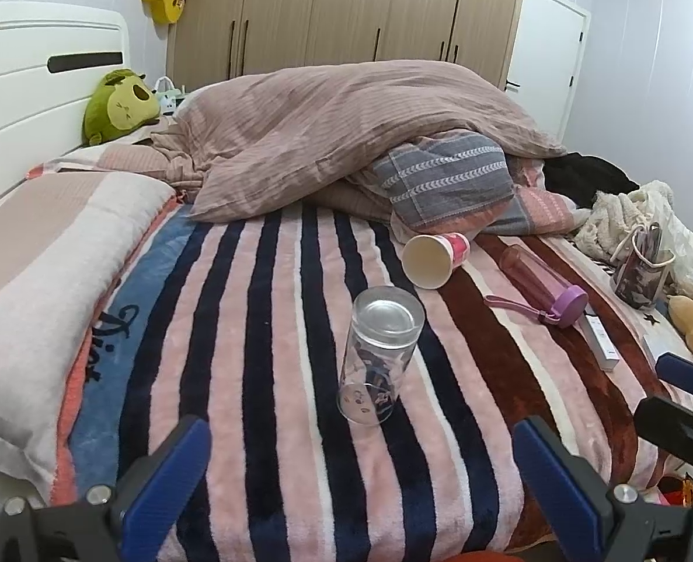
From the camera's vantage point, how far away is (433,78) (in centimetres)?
74.8

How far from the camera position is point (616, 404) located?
36.4cm

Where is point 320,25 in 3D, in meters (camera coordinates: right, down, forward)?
(-0.172, -1.521, 1.731)

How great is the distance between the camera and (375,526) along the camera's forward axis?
26.0 cm

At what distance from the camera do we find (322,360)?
396mm

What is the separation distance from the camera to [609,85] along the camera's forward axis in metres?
2.073

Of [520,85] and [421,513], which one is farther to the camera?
[520,85]

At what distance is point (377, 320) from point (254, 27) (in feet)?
7.064

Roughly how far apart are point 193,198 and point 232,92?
0.292m

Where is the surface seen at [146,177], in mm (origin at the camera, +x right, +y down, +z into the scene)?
(-419, -225, 650)

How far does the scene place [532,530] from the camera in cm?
28.8

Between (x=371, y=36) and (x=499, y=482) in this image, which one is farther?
(x=371, y=36)

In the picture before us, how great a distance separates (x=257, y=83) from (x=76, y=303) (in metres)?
0.696

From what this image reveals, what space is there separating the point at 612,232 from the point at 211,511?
0.978 m

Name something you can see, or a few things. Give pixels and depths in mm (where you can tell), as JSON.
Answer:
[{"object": "pink bottle", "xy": [539, 284], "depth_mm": 539}, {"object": "paper cup", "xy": [432, 259], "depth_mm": 516}, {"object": "clear glass cup", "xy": [380, 355]}]

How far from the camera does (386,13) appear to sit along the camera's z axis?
170.7cm

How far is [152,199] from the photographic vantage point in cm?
61.5

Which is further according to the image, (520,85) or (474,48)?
(520,85)
